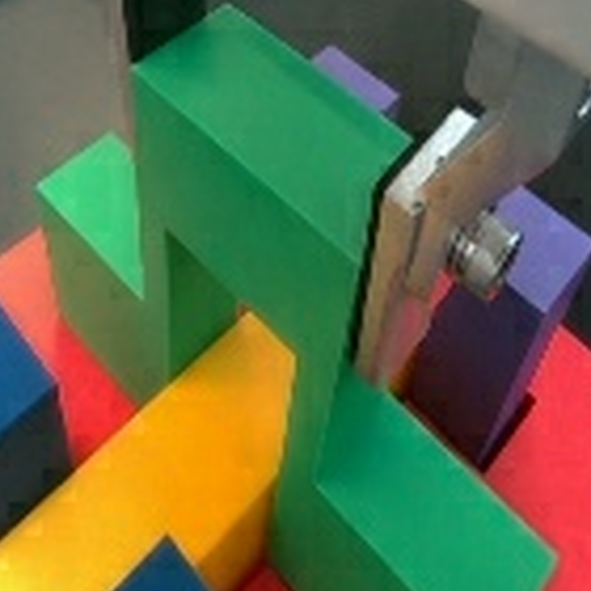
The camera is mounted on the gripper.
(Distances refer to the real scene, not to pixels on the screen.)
Find the distance between the spot at pixel (496,137) and the spot at pixel (18,314).
Answer:
In the real scene, the spot at pixel (496,137) and the spot at pixel (18,314) are separated by 182 mm, point to point.
How far is the spot at pixel (94,94) from me, looking through this camera?
Answer:
The spot at pixel (94,94) is at a depth of 385 mm.
Can you tell how far the spot at pixel (500,420) is from the camera?
Answer:
The distance from the camera to the spot at pixel (500,420) comes out to 213 mm.
Tell me the distance between the camera and the spot at pixel (555,462).
Answer:
From where the picture was taken, the spot at pixel (555,462) is about 221 mm away.
Estimate how far from the lens the spot at pixel (534,314) is.
Answer:
The spot at pixel (534,314) appears at a camera distance of 181 mm.
Where along the depth axis is the spot at pixel (18,314), counting from the camera?
Answer:
Seen from the camera, the spot at pixel (18,314) lies at a depth of 227 mm.
Tell me whether the spot at pixel (496,137) is closer to the camera than the spot at pixel (94,90). (yes/no)
Answer:
Yes.
